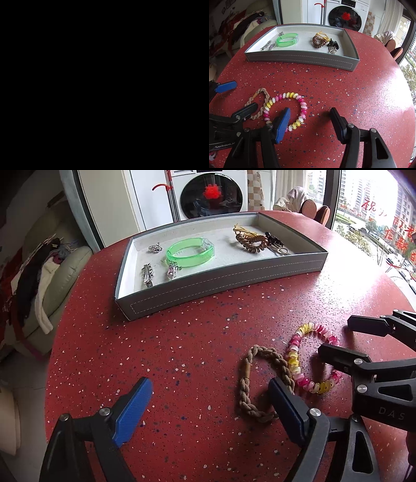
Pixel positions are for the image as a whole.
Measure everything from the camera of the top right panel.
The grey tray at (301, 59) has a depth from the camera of 17 centimetres.
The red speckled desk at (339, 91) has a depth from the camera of 15 centimetres.
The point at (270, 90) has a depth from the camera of 14 centimetres.
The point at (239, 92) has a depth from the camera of 14 centimetres.
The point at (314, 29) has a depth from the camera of 29 centimetres.
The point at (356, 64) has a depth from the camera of 15 centimetres.
